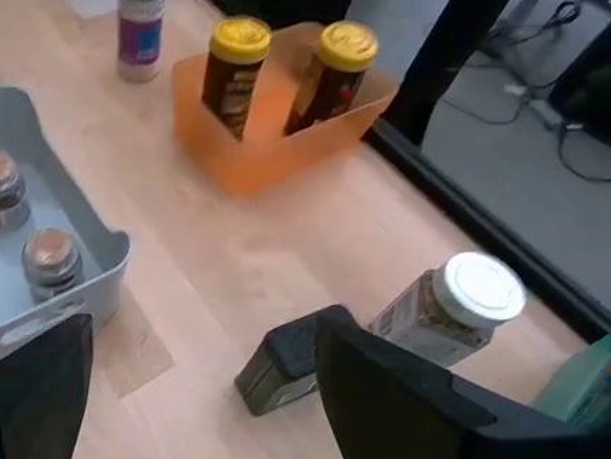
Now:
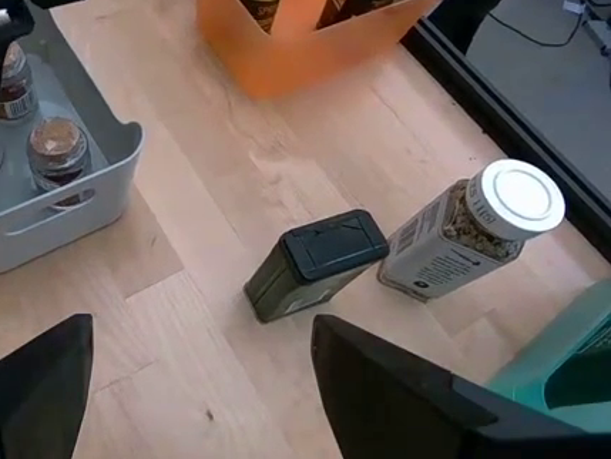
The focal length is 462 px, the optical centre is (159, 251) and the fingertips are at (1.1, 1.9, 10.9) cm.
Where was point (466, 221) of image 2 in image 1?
[437, 311]
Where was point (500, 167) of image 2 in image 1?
[460, 260]
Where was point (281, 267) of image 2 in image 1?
[267, 365]
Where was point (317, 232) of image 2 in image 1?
[299, 329]
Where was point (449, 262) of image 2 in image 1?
[428, 349]
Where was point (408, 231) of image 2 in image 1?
[386, 318]
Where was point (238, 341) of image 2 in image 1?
[232, 437]
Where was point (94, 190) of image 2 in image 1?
[87, 297]
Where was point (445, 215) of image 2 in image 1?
[417, 305]
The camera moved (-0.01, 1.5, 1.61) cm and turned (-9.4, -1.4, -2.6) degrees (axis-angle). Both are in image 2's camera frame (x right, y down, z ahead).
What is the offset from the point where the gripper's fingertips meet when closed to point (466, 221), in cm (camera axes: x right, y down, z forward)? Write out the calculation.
Match in image 1: (437, 311)
Lens distortion: small
With the camera's turn undone = (437, 311) rotated by (9.4, 1.4, 2.6) degrees = (448, 248)
Disparity in y = 248 - 221 = 27 px
Pixels from centre = 248 - 251 = -3 px
Depth = (focal length * move down - pixels from centre * move ahead) / disparity = (462 * 1.5 - (-3) * 1.61) / 27 = (693 - (-4.83)) / 27 = 697.83 / 27 = 25.8 cm
Right of the camera ~ 17.3 cm
Down from the camera ~ -1.7 cm
Offset = (right, down, depth) - fingertips = (17.3, -1.7, 25.8) - (1.1, 1.9, 10.9) = (16.2, -3.6, 14.9) cm
Between the fingers? no
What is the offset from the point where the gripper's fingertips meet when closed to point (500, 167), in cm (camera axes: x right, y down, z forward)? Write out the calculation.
Match in image 1: (460, 260)
Lens distortion: small
With the camera's turn undone = (460, 260) rotated by (9.4, 1.4, 2.6) degrees = (480, 198)
Disparity in y = 198 - 167 = 31 px
Pixels from centre = 198 - 251 = -53 px
Depth = (focal length * move down - pixels from centre * move ahead) / disparity = (462 * 1.5 - (-53) * 1.61) / 31 = (693 - (-85.33)) / 31 = 778.33 / 31 = 25.1 cm
Right of the camera ~ 18.8 cm
Down from the camera ~ -4.6 cm
Offset = (right, down, depth) - fingertips = (18.8, -4.6, 25.1) - (1.1, 1.9, 10.9) = (17.7, -6.5, 14.2) cm
Between the fingers? no
